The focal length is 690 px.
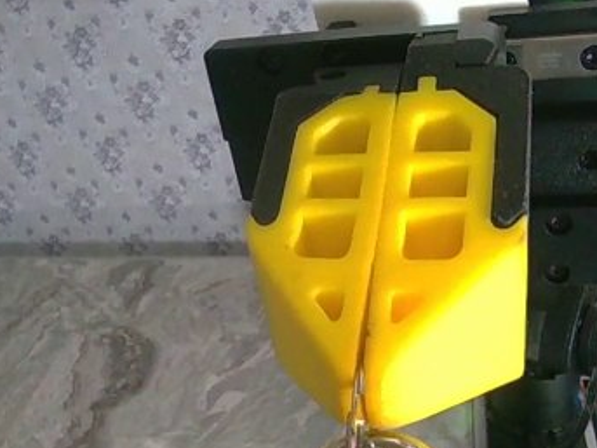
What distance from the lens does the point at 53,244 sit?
3.045 feet

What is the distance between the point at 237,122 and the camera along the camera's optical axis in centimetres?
17.3

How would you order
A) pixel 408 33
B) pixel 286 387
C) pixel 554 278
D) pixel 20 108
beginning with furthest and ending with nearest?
pixel 20 108 > pixel 286 387 > pixel 554 278 > pixel 408 33

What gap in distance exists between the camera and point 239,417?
551 millimetres

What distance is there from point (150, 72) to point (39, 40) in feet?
0.431

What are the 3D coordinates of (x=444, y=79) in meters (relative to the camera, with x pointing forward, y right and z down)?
(0.137, 0.029, -0.029)

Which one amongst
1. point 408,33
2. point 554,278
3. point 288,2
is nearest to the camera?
point 408,33

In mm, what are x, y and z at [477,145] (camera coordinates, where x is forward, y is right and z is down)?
(124, 33, -14)

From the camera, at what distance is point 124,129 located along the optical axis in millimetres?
826

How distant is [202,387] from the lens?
588 millimetres

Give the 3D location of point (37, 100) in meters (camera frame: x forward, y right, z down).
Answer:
(0.829, -0.307, -0.145)

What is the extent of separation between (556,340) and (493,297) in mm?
330

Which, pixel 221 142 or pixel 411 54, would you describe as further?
pixel 221 142

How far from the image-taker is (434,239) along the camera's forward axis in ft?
0.388

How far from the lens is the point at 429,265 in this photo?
0.111 meters

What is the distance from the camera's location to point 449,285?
4.22 inches

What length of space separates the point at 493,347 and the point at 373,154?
0.136 ft

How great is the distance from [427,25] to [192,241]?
2.405 feet

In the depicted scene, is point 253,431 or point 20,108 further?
point 20,108

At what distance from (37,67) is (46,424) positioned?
428mm

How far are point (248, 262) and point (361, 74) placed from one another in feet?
2.054

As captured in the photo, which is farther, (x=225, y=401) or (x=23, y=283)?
(x=23, y=283)

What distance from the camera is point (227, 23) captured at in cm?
74.1
